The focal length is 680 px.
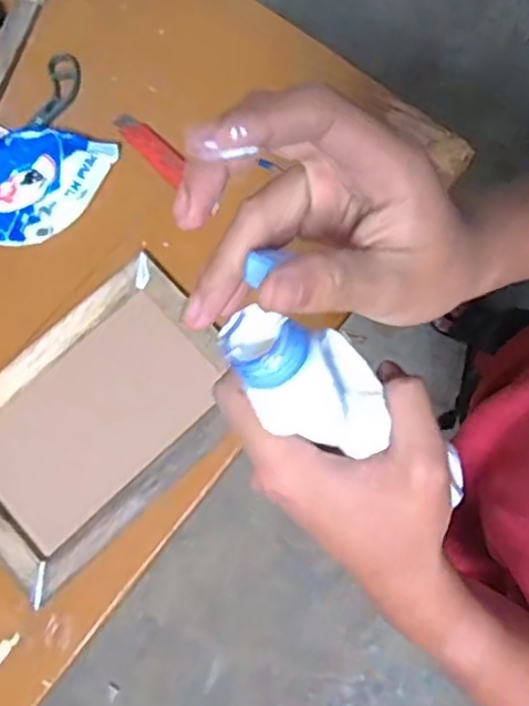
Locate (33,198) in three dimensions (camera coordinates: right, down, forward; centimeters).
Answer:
(-23.6, -16.7, 77.5)

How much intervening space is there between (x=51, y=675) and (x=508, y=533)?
19.24 inches

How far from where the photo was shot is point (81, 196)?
0.775 metres

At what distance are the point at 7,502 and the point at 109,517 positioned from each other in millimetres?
98

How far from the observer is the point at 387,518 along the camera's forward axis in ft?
1.087

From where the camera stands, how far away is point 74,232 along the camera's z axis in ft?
2.652

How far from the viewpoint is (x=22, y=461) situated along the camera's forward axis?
74.6cm

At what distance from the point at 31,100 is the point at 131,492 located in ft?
1.538

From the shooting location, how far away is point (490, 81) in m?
1.573

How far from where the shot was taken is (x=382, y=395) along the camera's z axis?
32.4 centimetres

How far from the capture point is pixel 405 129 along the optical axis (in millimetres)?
761

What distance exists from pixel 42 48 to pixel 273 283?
737 millimetres

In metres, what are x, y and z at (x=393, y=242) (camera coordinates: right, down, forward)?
(0.054, -0.046, 0.273)

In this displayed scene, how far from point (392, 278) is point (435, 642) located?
0.207m

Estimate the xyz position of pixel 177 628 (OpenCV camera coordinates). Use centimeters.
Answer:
(-15.8, 54.9, 149.2)

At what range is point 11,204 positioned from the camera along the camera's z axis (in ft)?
2.552

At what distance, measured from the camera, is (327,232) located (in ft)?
1.017

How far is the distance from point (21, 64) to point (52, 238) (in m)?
0.227
